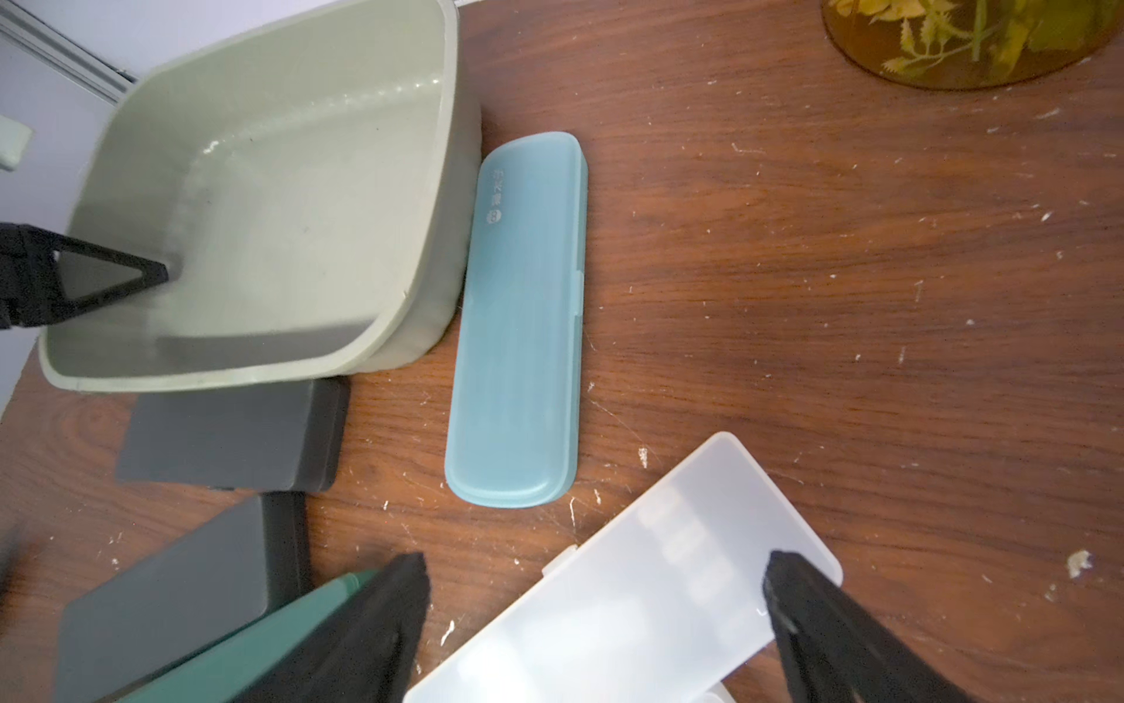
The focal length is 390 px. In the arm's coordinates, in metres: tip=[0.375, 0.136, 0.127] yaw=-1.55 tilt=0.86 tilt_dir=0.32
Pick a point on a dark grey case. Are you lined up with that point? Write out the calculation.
Dark grey case: pixel (232, 569)
Where the gripper would land, going straight down: (642, 545)
Gap right in the picture ~ -0.259 m
Gap up in the picture ~ -0.022 m
Picture right, in the arm's axes = (cos(yaw), sin(yaw)) = (cos(-1.55), sin(-1.55)) = (0.021, -1.000)
Picture up, in the arm's axes = (-sin(yaw), cos(yaw)) = (1.000, 0.021)
Move = gap right * picture right + gap up * picture up = -0.259 * (0.021, -1.000) + (-0.022) * (1.000, 0.021) = (-0.027, 0.259) m
Target = tip + move = (0.375, 0.136) + (-0.027, 0.259) = (0.348, 0.395) m
Length of the move = sqrt((-0.027)**2 + 0.259**2) = 0.260 m
Lined up (within 0.02 m)? 0.260 >= 0.02, so no
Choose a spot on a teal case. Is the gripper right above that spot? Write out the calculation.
Teal case: pixel (513, 413)
Where the gripper would land, going straight down: (642, 545)
Gap right in the picture ~ -0.067 m
Gap up in the picture ~ 0.058 m
Picture right, in the arm's axes = (cos(yaw), sin(yaw)) = (cos(-1.55), sin(-1.55)) = (0.021, -1.000)
Picture up, in the arm's axes = (-sin(yaw), cos(yaw)) = (1.000, 0.021)
Move = gap right * picture right + gap up * picture up = -0.067 * (0.021, -1.000) + 0.058 * (1.000, 0.021) = (0.057, 0.068) m
Target = tip + move = (0.375, 0.136) + (0.057, 0.068) = (0.432, 0.204) m
Length of the move = sqrt(0.057**2 + 0.068**2) = 0.089 m
Lined up (within 0.02 m)? 0.089 >= 0.02, so no
